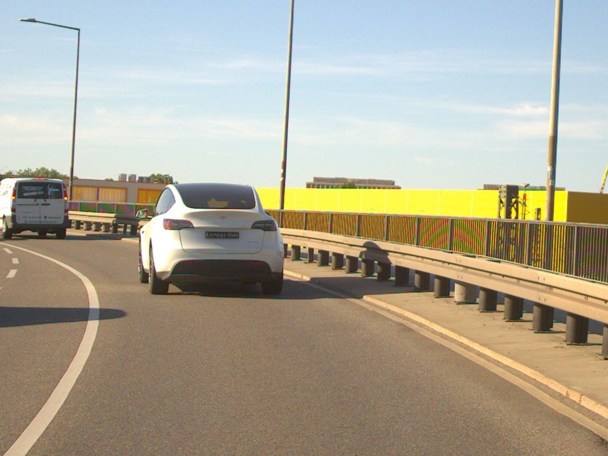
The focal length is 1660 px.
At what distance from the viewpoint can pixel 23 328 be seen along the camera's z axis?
1735 cm

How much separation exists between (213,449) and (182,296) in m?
12.7

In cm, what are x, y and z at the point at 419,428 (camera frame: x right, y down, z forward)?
(73, 126, 1045)

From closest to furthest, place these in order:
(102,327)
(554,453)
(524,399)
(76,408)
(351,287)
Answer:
1. (554,453)
2. (76,408)
3. (524,399)
4. (102,327)
5. (351,287)

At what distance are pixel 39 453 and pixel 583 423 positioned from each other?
353cm

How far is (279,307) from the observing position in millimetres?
20520

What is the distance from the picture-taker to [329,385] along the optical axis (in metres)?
12.7

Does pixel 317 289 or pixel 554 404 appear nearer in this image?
pixel 554 404

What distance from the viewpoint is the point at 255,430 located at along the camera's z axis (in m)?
10.3

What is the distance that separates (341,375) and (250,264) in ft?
31.3

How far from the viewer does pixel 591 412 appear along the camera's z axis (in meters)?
11.3

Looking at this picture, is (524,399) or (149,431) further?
(524,399)

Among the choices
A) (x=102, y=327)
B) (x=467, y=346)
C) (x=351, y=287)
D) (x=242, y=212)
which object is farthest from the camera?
(x=351, y=287)

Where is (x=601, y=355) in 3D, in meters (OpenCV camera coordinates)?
(2.57, 1.09, 14.26)

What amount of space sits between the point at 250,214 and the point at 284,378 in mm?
9786

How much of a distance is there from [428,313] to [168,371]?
661cm

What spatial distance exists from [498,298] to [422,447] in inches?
385

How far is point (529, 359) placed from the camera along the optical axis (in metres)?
14.3

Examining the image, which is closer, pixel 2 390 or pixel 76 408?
pixel 76 408

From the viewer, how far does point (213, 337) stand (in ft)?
53.8

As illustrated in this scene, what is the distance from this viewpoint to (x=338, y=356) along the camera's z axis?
584 inches

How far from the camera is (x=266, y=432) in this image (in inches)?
405

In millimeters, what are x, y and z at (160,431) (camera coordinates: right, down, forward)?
(-881, 1245, 10244)
